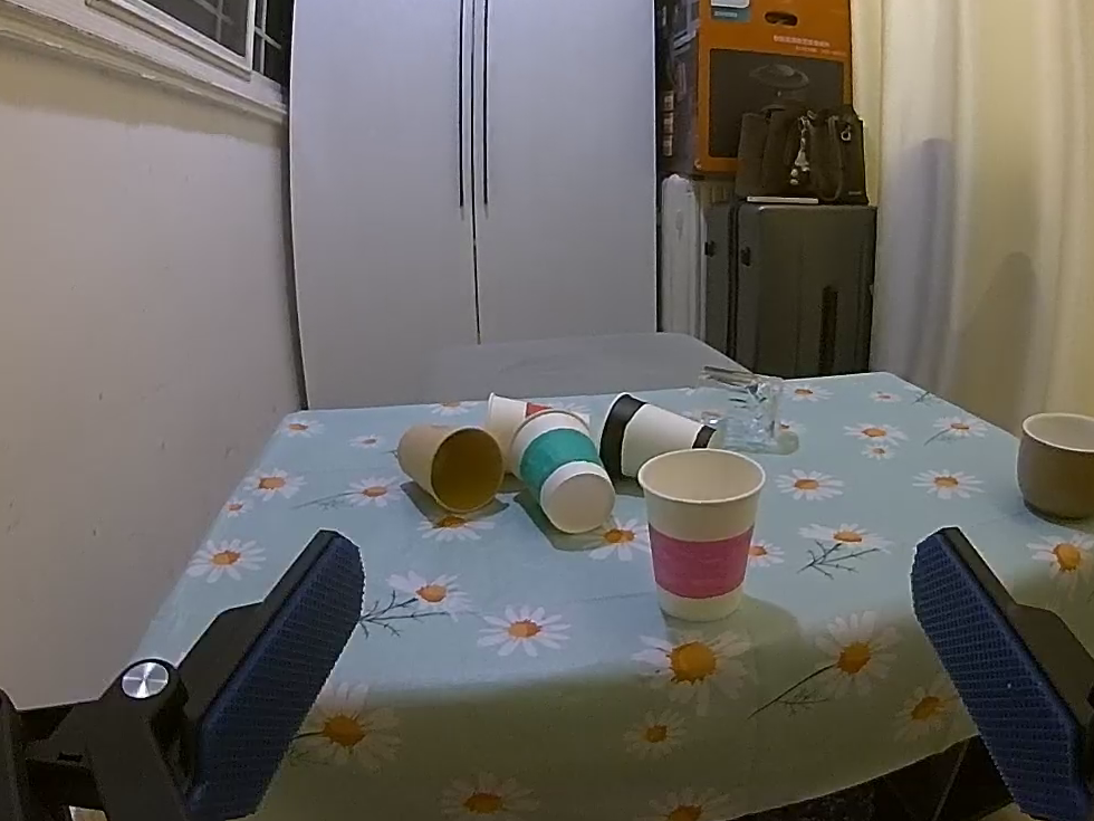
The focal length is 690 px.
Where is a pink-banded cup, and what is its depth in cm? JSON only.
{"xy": [699, 549], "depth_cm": 37.9}
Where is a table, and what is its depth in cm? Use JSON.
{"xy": [528, 705], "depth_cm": 33.5}
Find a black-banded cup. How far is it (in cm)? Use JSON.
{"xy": [650, 431], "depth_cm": 57.9}
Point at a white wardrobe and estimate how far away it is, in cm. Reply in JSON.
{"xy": [474, 46], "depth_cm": 167.4}
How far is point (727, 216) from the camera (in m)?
1.574
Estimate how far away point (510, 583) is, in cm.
43.9
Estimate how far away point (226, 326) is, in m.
1.248
